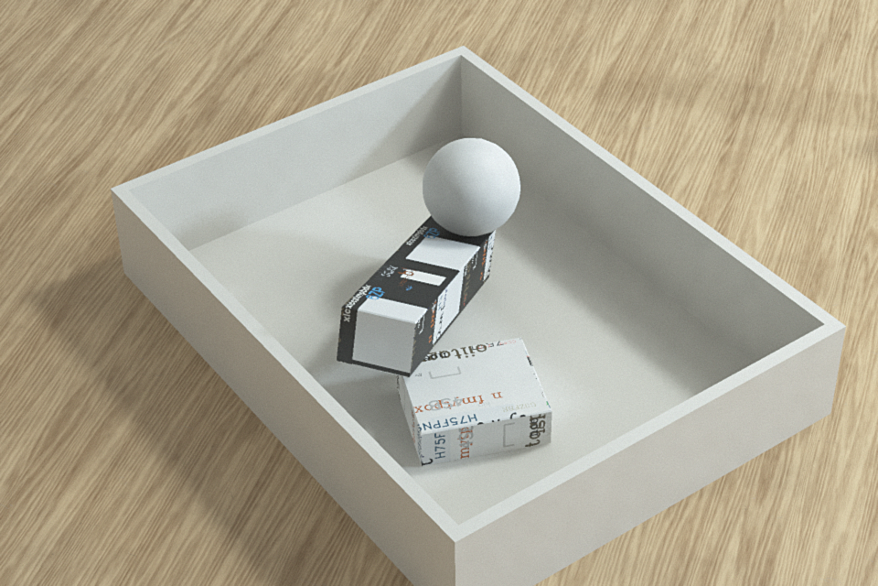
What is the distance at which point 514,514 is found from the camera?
1013mm

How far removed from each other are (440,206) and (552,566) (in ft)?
0.888

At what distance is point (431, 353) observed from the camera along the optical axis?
117.4 centimetres

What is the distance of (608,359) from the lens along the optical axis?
1211 millimetres

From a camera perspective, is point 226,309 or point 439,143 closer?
point 226,309

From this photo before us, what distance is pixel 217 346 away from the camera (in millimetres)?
1189

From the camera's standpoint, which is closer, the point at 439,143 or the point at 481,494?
the point at 481,494

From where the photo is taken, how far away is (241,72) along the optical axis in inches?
58.49

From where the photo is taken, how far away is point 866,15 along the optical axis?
1.541 metres

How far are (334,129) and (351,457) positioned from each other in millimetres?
337

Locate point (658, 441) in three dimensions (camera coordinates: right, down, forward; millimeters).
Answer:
(128, 87, 1064)

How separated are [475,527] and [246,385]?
0.234 metres

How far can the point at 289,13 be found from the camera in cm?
155.5

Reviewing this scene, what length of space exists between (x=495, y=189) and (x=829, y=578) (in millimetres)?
334

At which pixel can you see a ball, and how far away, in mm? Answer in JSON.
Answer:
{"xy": [471, 187], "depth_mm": 1202}

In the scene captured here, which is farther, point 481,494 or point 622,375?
point 622,375

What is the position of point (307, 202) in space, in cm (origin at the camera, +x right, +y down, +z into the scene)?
(-9.7, -6.7, 134.6)

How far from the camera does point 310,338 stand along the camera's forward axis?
123.1 cm
